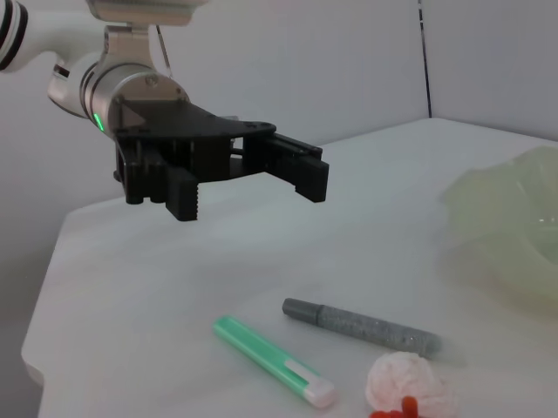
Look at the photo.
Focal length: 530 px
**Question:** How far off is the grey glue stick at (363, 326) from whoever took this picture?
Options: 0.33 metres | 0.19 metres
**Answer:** 0.33 metres

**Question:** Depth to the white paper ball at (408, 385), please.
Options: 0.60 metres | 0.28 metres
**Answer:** 0.28 metres

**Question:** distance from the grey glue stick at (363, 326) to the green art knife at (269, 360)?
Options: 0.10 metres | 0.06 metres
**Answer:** 0.06 metres

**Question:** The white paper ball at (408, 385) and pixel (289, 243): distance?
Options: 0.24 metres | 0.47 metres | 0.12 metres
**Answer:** 0.24 metres

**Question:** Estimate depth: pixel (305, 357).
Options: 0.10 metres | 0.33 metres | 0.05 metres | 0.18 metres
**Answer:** 0.33 metres

